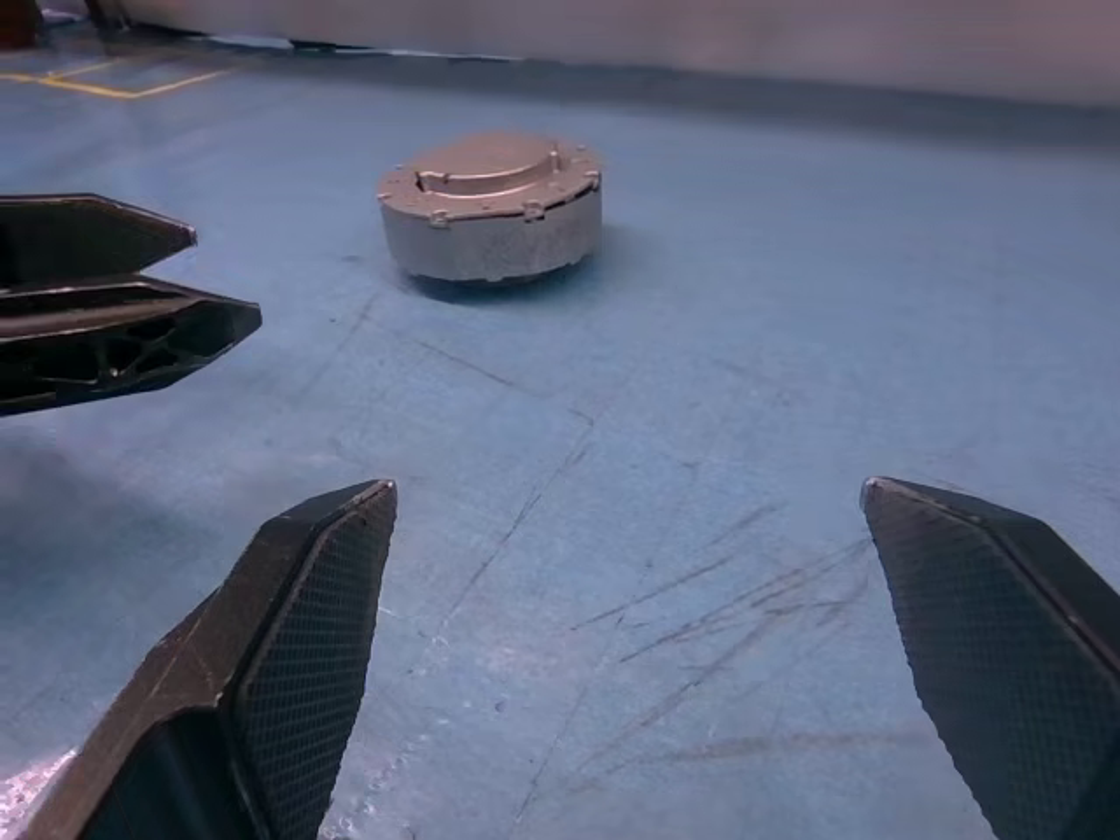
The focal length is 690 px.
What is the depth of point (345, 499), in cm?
9.1
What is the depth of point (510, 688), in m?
0.15
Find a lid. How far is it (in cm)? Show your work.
Position in the image: (496, 174)
Opposite edges: (381, 185), (599, 168)
Span in pixels = √((599 - 381)² + (185 - 168)²) = 219 px
Physical span ≈ 9.3 cm
Distance from the camera = focal length · physical span / span in pixels = 690 · 9.3 / 219 = 29.3 cm
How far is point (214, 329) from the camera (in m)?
0.17
